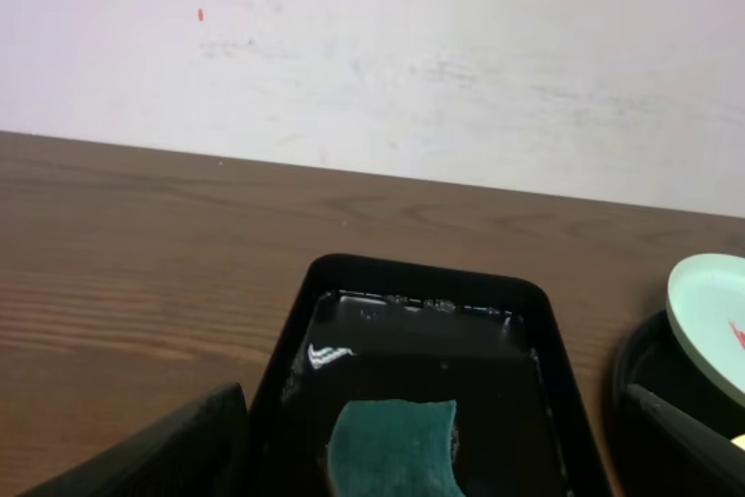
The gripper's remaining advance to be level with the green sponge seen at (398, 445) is 11 centimetres.
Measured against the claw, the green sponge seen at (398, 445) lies left.
